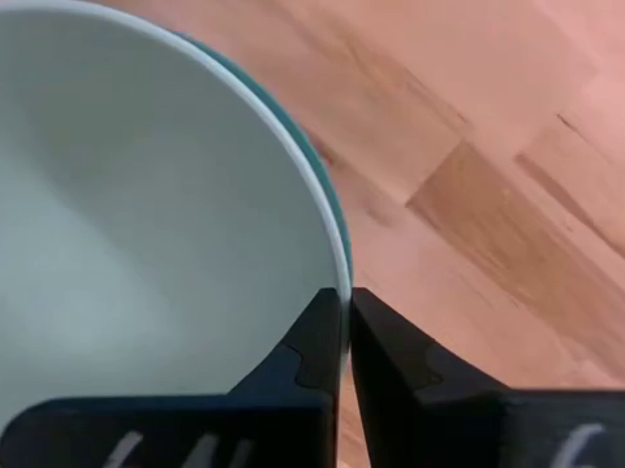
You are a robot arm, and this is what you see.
Between point 31,167 and point 527,137, which is further from where the shot was taken?
point 527,137
Which lies at a shorter distance from the camera: point 39,375 or point 54,56?
point 54,56
I'd like to know which is nearer the camera: point 374,35 or point 225,241.
point 225,241
Under 15 cm from the camera, point 337,316? True or false?
True
Now find how far point 337,316 is from point 31,167. Answer in cm. Just the number.
12.6
how far is point 39,375 from point 527,137 in real life
Answer in cm. Just the number.
21.9
